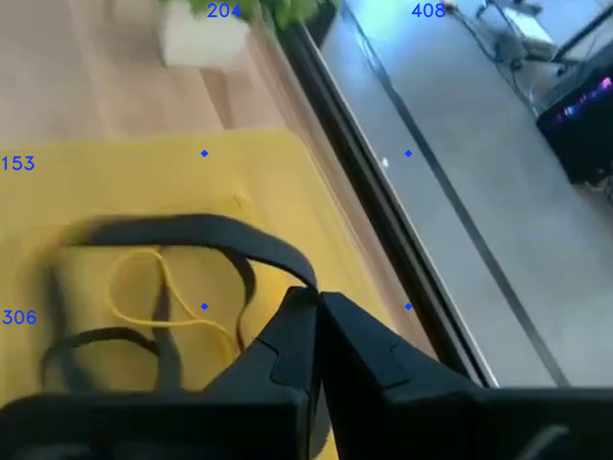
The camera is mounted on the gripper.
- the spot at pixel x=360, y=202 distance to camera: 13.6 inches
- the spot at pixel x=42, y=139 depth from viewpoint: 9.9 inches
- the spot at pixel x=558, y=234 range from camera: 80.9 inches
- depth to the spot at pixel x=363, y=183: 13.6 inches
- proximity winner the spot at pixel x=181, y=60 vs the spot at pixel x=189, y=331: The spot at pixel x=189, y=331
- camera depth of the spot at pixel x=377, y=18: 92.7 inches
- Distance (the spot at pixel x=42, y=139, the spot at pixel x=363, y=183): 9.2 inches
